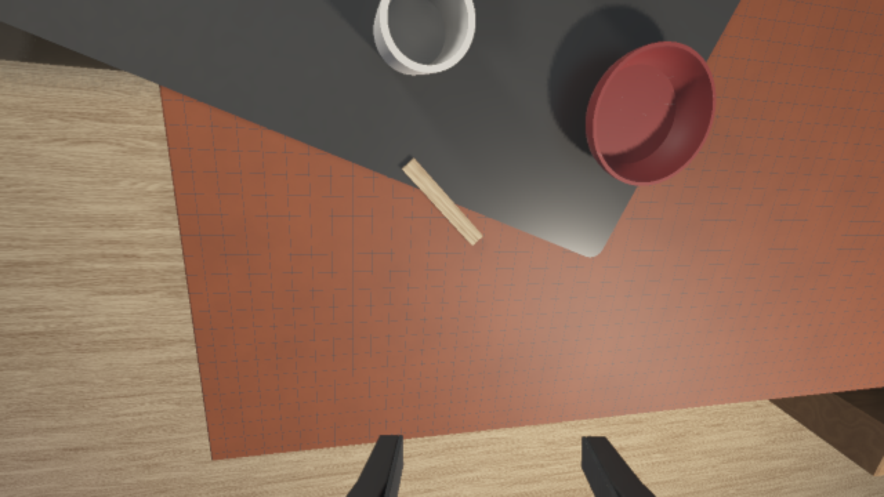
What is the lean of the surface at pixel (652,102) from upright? 90°.
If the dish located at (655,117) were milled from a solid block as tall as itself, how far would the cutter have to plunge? 3 centimeters.
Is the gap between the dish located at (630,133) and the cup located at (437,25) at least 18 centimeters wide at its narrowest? Nope.
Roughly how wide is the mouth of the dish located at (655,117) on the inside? 12 centimeters.
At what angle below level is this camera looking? 66°.
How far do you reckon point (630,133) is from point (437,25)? 21 centimeters.
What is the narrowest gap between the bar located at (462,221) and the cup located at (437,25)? 7 centimeters.
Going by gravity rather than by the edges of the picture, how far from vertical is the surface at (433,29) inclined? 90°.
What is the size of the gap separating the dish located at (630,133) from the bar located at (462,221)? 12 centimeters.
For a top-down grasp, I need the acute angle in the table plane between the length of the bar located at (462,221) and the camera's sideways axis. 49°.
